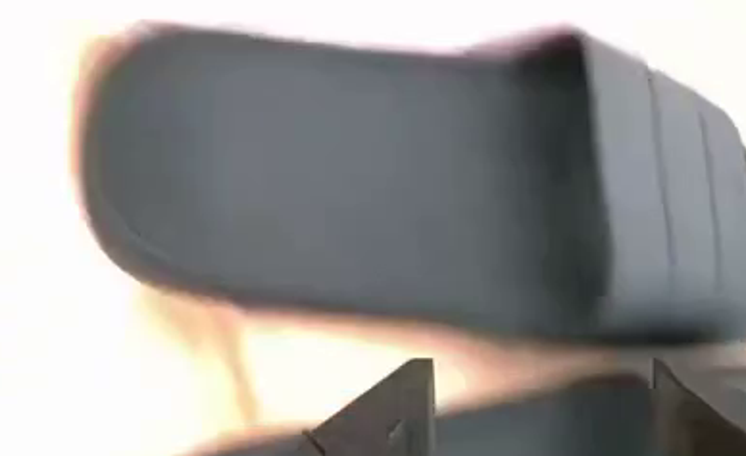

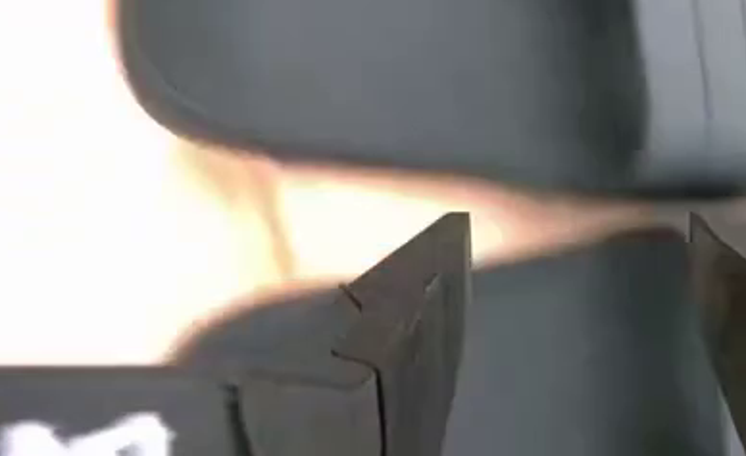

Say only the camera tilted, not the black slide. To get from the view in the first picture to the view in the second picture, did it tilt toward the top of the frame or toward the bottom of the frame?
toward the bottom of the frame
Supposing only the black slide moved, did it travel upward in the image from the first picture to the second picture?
yes
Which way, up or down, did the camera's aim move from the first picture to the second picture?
down
